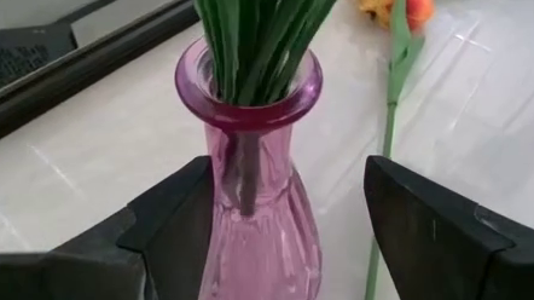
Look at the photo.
Centering the tool tip on the green stem located at (369, 298) calls for a sideways translation of 1.9 inches to the right.
From where the picture was taken, the green stem located at (369, 298) is about 7.7 inches away.
The vertical component of the green stem located at (369, 298)'s offset from the gripper axis, in the wrist image, is 3.9 inches down.
